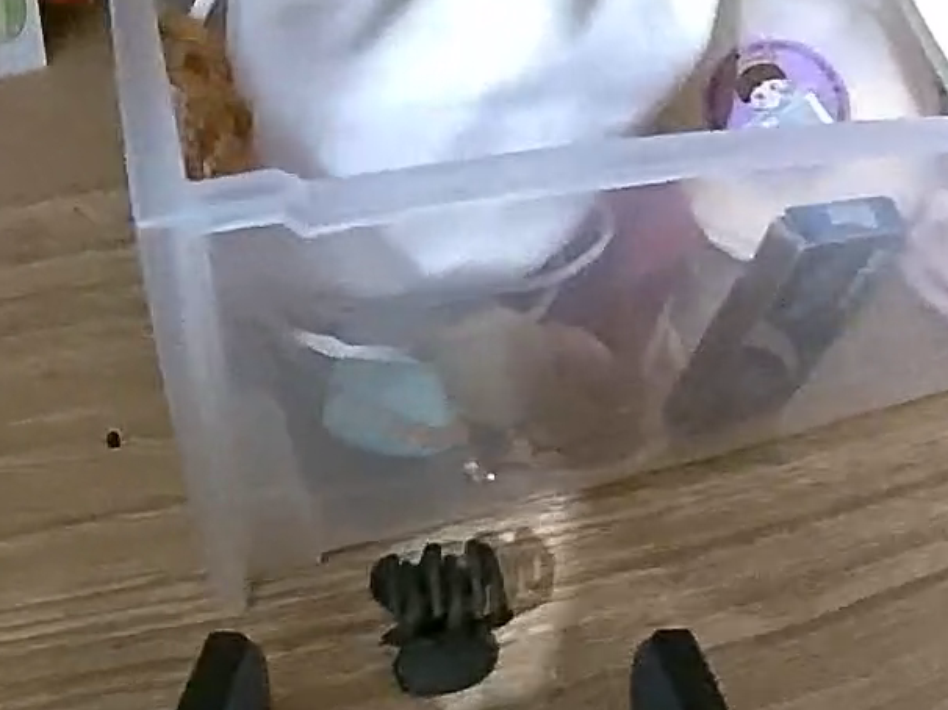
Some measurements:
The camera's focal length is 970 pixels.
the small black clip located at x=440, y=599 physical width = 1.8 centimetres
camera range to the small black clip located at x=440, y=599 = 13.0 centimetres
